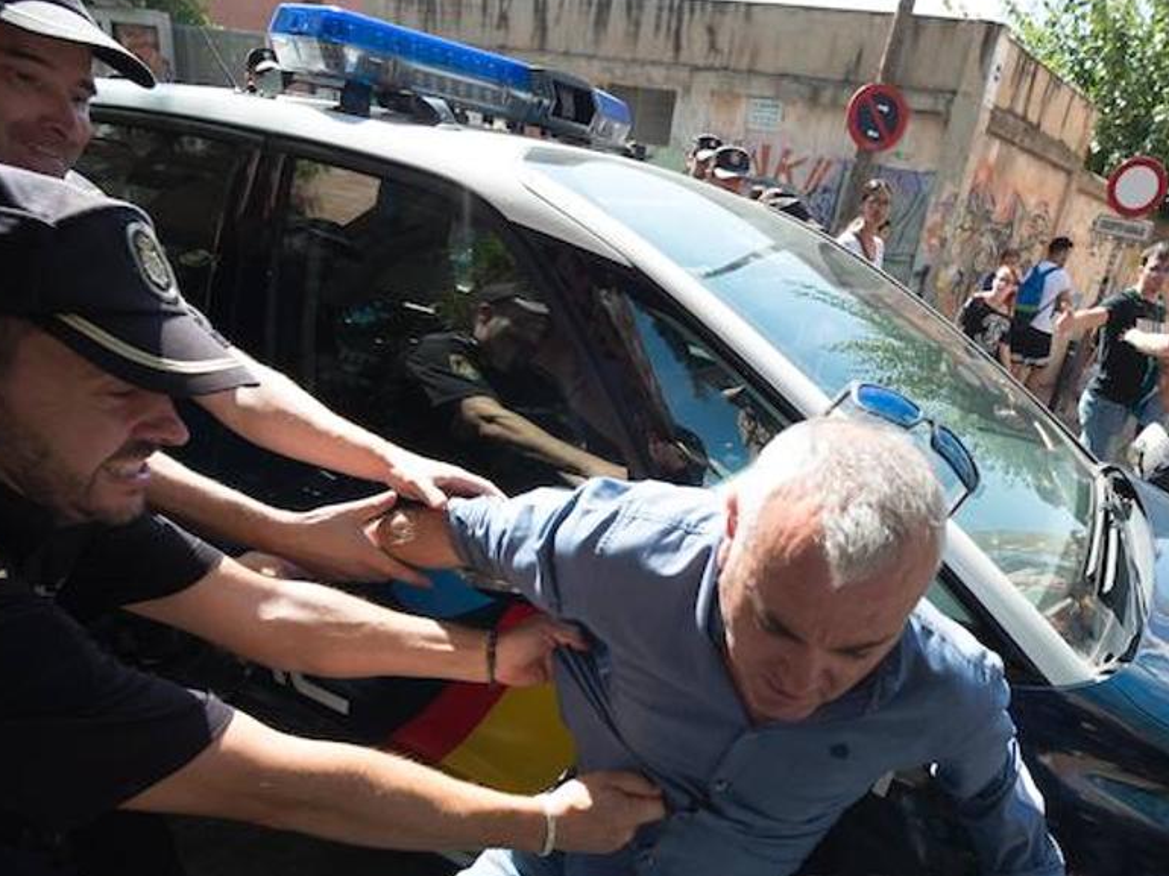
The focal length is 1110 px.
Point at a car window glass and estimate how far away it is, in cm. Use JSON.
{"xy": [885, 352], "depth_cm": 186.2}
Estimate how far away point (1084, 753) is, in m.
1.414
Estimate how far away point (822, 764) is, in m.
1.307
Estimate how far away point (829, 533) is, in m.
1.108
